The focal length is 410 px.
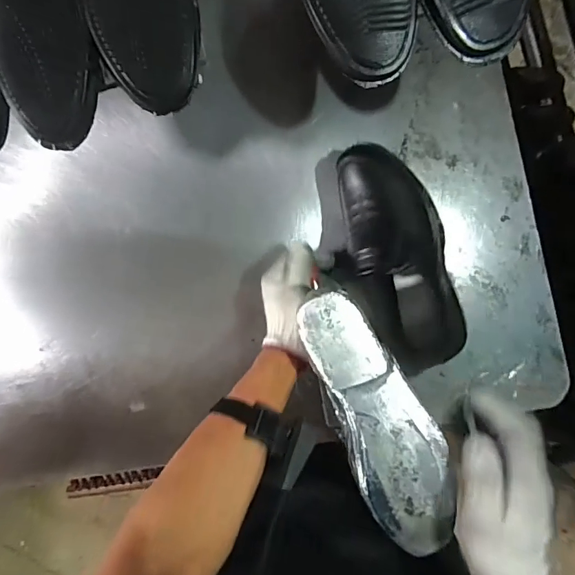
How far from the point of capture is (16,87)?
367mm

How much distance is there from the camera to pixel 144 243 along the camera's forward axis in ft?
1.919

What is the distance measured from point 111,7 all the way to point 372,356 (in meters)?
0.418

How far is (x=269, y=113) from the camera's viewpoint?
550 millimetres

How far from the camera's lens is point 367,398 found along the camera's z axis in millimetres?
412

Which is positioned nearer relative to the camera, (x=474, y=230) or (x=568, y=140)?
(x=474, y=230)

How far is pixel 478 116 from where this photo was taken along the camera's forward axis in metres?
0.555

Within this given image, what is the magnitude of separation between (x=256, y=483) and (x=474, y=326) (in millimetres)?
350

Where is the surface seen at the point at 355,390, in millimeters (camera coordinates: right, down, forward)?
(63, 95, 414)

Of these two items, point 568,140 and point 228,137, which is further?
point 568,140

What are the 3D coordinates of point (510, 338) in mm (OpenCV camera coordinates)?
(293, 62, 589)

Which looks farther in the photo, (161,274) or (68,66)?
(161,274)

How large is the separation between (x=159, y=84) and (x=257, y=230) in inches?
9.99

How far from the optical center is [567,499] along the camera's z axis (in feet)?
4.761

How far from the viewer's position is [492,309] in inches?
22.94

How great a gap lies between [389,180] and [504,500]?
32.5 centimetres

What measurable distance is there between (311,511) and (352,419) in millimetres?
165

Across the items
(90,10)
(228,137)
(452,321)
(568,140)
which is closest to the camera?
(90,10)

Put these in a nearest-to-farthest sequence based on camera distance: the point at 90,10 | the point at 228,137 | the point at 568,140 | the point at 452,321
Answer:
the point at 90,10 → the point at 452,321 → the point at 228,137 → the point at 568,140

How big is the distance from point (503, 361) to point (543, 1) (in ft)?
2.677

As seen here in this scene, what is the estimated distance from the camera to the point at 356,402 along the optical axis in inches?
16.29

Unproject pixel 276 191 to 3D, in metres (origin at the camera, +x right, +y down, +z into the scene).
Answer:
(-0.016, -0.138, 0.569)

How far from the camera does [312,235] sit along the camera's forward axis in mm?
568
